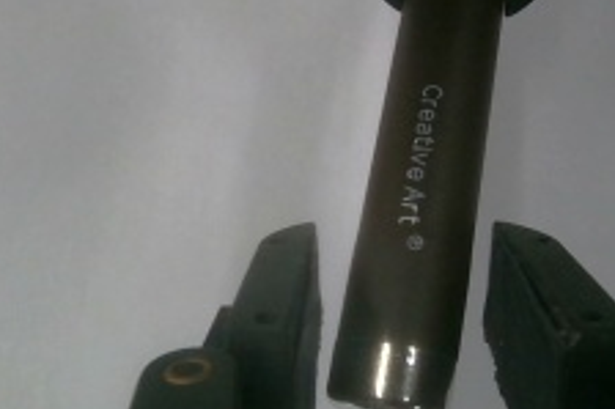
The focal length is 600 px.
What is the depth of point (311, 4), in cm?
18.9
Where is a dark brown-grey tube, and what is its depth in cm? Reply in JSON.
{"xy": [396, 352], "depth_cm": 8.9}
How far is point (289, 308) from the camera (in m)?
0.077
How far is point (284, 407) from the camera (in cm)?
7.4
